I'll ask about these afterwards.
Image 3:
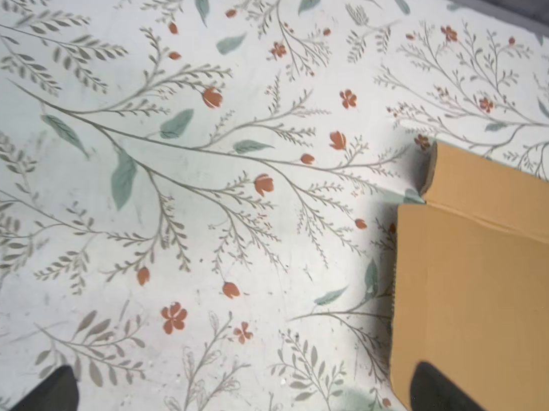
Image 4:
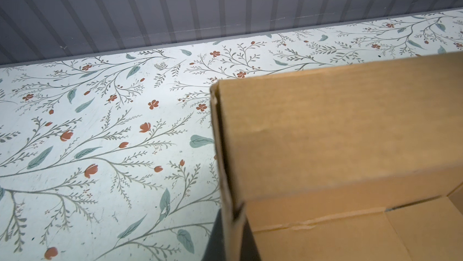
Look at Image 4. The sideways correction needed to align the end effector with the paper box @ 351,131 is 3.9 cm to the right.
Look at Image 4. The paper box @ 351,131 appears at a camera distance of 5.9 cm.
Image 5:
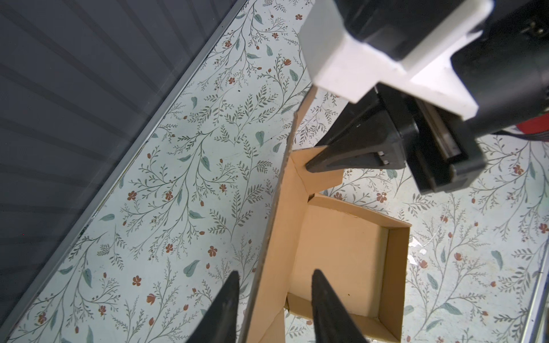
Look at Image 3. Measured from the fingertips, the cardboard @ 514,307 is 28.1 cm away.
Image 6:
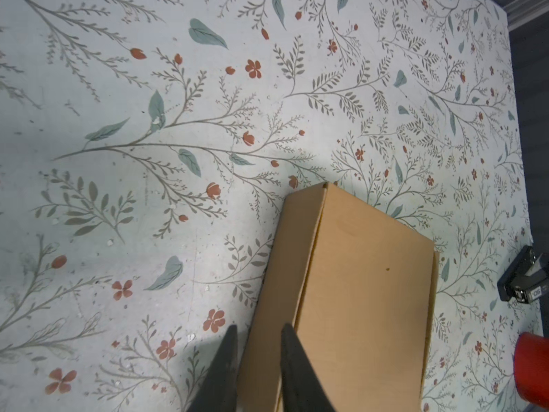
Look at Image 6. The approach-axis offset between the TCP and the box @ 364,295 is 5.9 cm.
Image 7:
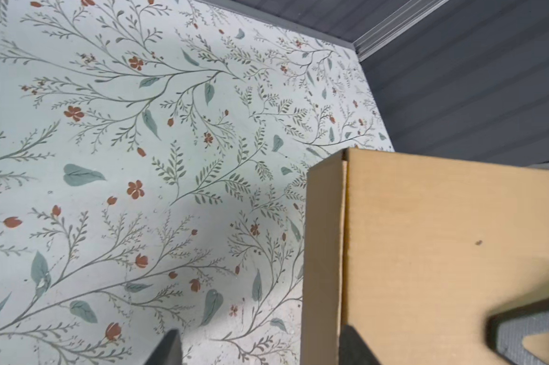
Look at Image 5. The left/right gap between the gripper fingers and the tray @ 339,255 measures 10.3 cm to the right.
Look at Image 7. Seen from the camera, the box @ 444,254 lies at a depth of 15.0 cm.
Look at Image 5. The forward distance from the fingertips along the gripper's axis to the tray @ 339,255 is 15.4 cm.
